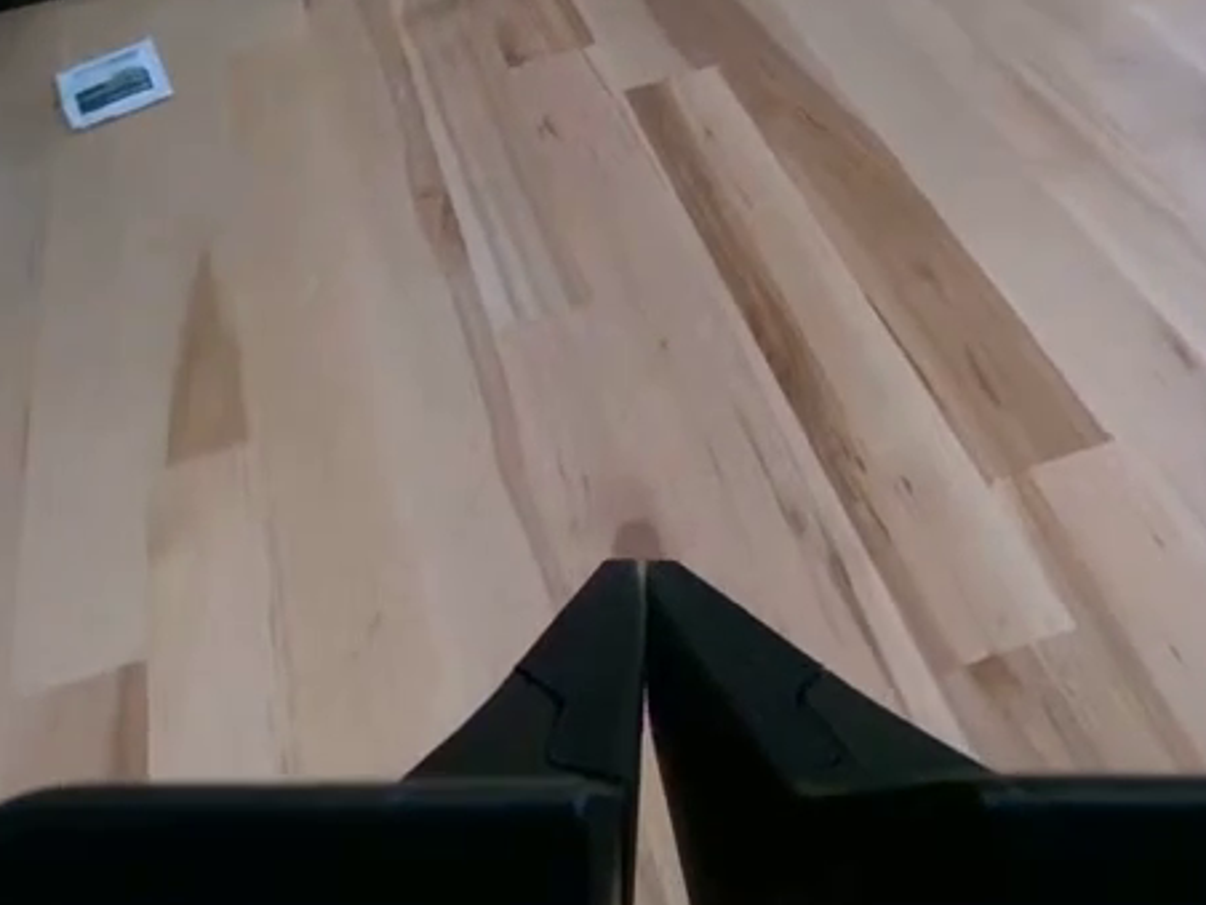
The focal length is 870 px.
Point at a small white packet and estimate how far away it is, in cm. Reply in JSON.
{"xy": [116, 84], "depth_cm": 43.0}
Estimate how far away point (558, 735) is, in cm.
6.3
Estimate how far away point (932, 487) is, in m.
0.27
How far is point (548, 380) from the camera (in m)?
0.30
